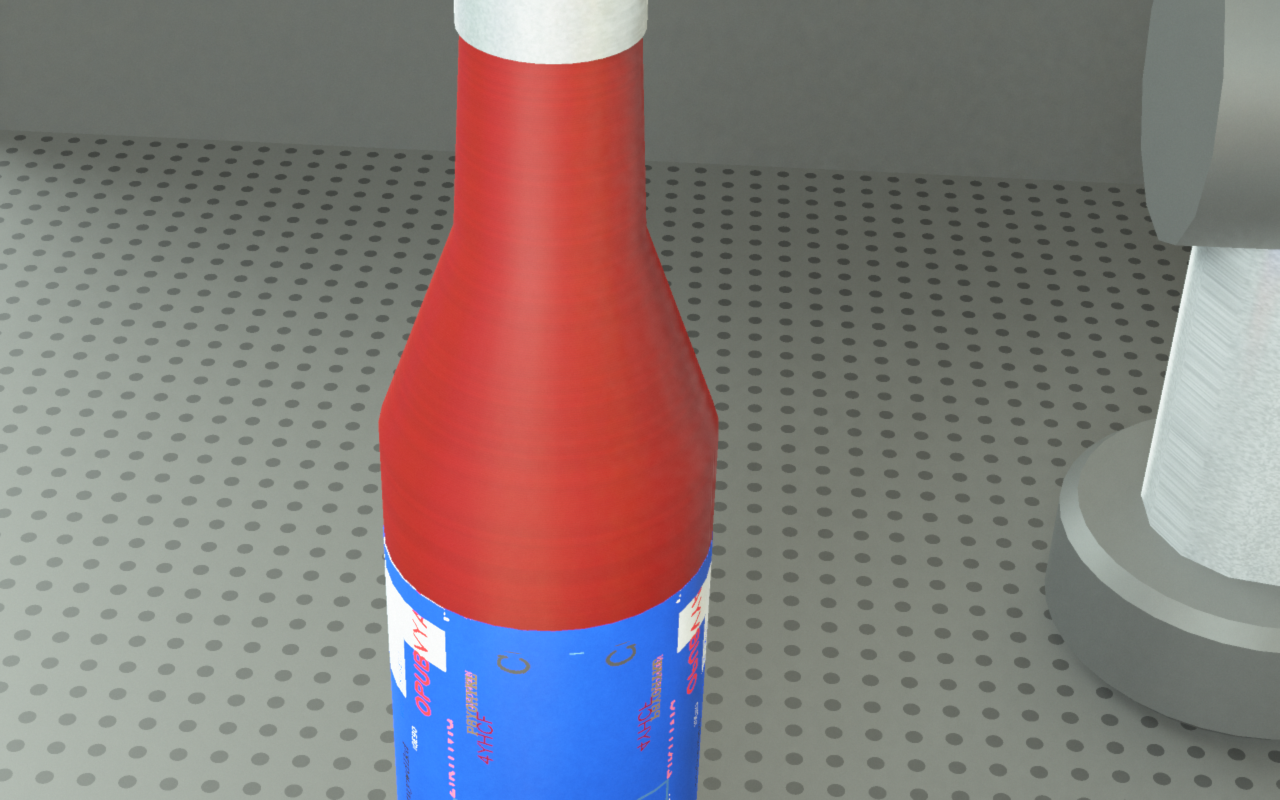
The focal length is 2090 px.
[request] Which one is closer to the lens, the surface at x=1130, y=112 or the surface at x=1196, y=193, in this image? Format: JSON
[reply] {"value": "surface at x=1196, y=193"}
[request] Find the distance between the surface at x=1150, y=475 and the camera. Report lengths in millimeters. Format: JSON
[reply] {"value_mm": 518}
[request] depth from camera for the surface at x=159, y=396
Report lengths in millimeters. Format: JSON
[reply] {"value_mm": 611}
